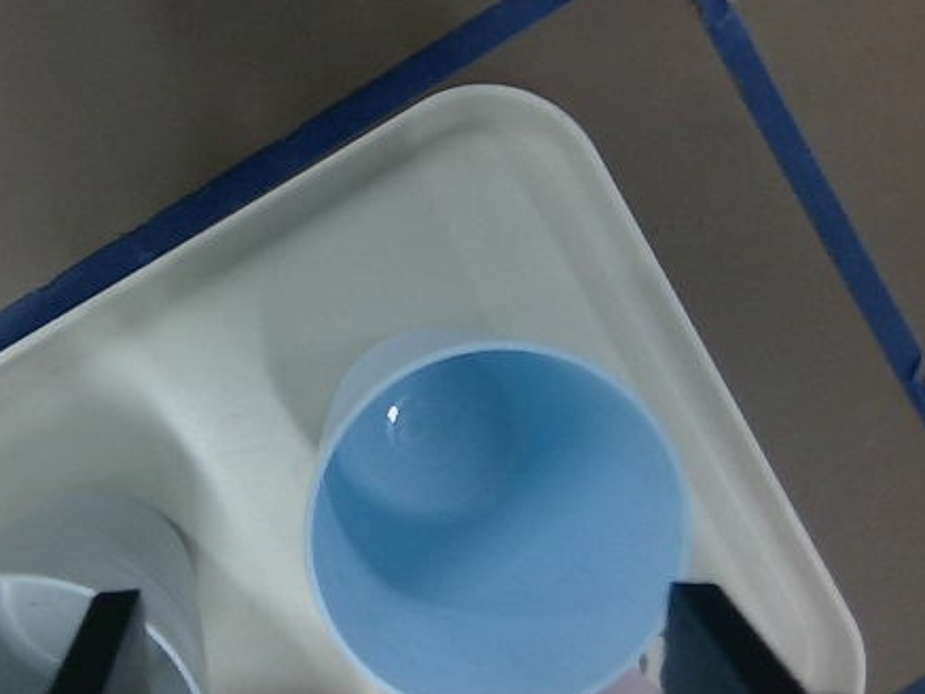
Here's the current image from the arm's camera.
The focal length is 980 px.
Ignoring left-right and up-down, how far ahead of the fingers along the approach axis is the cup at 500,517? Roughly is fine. Around 4 inches.
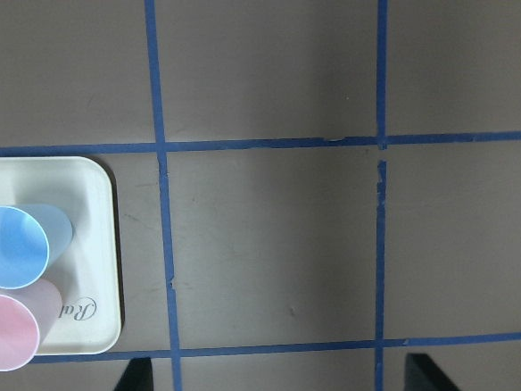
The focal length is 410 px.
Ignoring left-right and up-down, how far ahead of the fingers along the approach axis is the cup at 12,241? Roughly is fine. Around 11 inches.
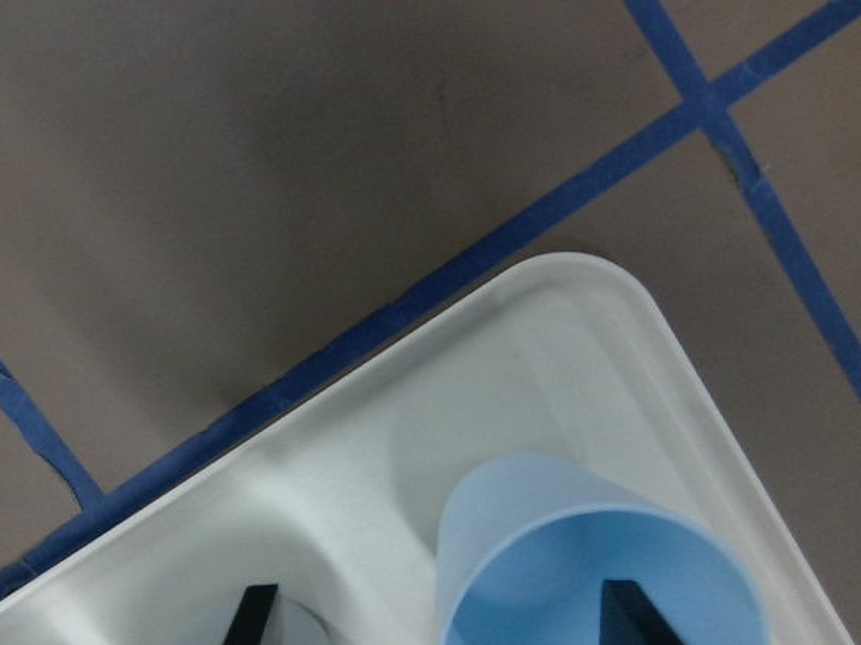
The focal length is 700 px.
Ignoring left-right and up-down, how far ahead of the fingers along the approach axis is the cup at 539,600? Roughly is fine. Around 3 inches.
